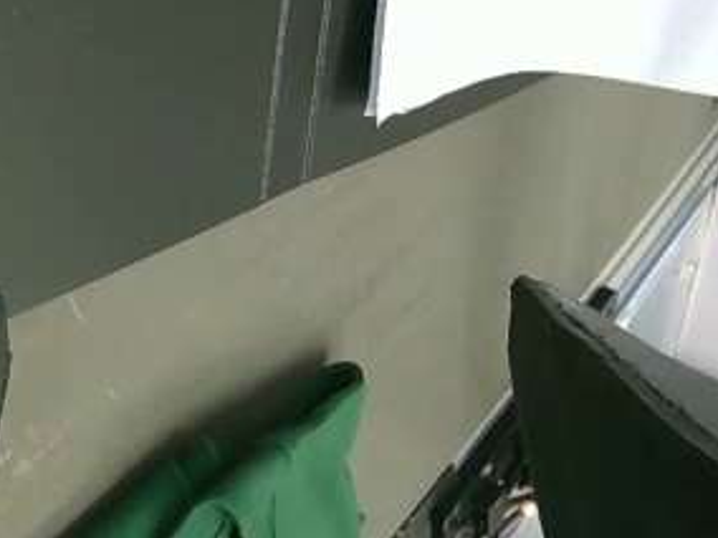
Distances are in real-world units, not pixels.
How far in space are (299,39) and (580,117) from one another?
0.251 m

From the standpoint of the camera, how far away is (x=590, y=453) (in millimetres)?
117

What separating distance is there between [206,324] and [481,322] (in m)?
0.219

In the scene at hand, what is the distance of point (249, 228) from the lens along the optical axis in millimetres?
273

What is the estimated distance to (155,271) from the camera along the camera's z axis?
24.5 centimetres

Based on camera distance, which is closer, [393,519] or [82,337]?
[82,337]

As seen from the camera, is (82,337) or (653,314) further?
(653,314)

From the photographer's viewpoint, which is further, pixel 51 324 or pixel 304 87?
pixel 304 87

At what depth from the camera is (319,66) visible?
0.269 metres

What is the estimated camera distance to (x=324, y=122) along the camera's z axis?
0.282 metres

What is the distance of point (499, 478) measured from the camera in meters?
0.565

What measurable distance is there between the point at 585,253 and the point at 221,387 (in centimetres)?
32.6

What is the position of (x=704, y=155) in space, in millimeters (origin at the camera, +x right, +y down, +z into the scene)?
(246, -83, 735)

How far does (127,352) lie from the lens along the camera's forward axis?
250 millimetres

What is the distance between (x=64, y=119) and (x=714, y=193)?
687 mm

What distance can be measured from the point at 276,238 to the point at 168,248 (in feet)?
0.159

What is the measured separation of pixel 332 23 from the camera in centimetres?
26.5

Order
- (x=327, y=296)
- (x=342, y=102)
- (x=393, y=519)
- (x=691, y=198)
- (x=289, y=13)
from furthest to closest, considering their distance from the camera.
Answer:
(x=691, y=198)
(x=393, y=519)
(x=327, y=296)
(x=342, y=102)
(x=289, y=13)

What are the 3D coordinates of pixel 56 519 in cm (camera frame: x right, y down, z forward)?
(-7.8, 6.5, 25.4)

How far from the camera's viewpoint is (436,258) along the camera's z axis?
397 millimetres

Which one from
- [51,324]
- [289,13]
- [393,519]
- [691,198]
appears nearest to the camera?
[51,324]

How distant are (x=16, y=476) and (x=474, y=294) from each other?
25.7cm

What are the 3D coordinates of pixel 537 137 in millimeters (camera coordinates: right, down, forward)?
(76, -58, 437)
